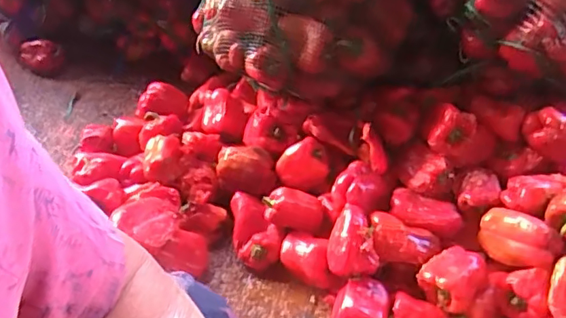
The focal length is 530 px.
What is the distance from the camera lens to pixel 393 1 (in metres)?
1.024

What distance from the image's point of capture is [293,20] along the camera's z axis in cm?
95.7

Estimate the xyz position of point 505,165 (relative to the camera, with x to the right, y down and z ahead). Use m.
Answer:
(0.419, 0.013, 0.999)

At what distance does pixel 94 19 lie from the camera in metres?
1.340

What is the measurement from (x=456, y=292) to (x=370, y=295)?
0.134m

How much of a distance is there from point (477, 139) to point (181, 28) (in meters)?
0.753

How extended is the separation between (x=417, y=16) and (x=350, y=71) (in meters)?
0.202

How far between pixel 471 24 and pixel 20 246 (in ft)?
3.152

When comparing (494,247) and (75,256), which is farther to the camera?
(494,247)

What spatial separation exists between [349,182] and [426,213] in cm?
14.5

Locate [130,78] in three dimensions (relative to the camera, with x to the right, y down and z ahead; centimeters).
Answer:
(-40.2, -21.2, 138.2)

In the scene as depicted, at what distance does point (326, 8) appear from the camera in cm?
97.9

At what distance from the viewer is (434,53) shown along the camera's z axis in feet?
3.519

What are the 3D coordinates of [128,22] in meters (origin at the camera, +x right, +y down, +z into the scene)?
(-0.402, -0.358, 1.364)

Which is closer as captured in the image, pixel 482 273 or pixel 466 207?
pixel 482 273

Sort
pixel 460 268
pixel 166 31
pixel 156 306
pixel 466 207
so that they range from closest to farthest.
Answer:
pixel 156 306, pixel 460 268, pixel 466 207, pixel 166 31

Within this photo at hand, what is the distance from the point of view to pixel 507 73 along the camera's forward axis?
3.345ft

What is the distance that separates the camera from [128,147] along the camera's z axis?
1110 mm

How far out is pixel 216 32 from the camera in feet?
3.338

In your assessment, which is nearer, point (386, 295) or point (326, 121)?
point (386, 295)

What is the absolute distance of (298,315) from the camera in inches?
35.47

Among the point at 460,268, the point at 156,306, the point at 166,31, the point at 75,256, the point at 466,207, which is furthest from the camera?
the point at 166,31

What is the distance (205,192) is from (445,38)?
574mm
